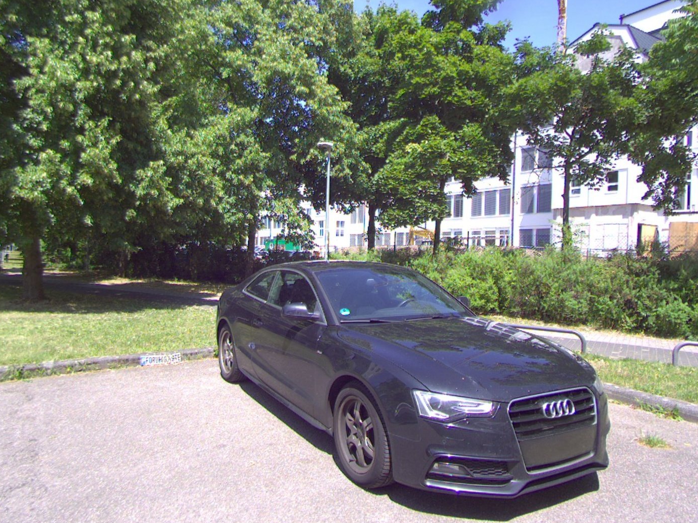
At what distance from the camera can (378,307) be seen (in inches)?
222

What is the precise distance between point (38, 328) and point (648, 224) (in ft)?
150

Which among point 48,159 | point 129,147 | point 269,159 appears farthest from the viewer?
point 269,159

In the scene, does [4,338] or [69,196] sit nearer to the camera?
[4,338]

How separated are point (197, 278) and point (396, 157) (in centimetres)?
1028

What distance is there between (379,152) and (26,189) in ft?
39.4

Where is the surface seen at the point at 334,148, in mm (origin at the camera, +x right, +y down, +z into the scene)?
(-470, -3431, 15583)

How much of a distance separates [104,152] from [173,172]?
169 centimetres

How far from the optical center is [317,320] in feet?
12.9

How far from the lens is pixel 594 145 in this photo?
1259 centimetres

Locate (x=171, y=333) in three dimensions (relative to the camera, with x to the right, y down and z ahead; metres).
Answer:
(-2.76, 1.08, 7.54)

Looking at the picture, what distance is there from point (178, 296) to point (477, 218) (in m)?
47.9

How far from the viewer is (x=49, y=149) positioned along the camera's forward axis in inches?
352

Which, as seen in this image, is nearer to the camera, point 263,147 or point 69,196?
point 69,196

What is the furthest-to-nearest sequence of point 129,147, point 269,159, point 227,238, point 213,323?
point 227,238, point 269,159, point 129,147, point 213,323

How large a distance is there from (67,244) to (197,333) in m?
28.0

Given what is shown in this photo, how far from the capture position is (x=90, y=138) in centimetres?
963

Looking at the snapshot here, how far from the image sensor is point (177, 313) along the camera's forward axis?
10108 mm

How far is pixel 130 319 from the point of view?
9.13 meters

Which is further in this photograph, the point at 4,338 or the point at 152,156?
the point at 152,156

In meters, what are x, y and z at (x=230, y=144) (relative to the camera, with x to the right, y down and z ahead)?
(-3.63, -3.44, 14.84)

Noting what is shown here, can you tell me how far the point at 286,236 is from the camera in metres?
16.8

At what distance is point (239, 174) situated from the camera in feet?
47.9
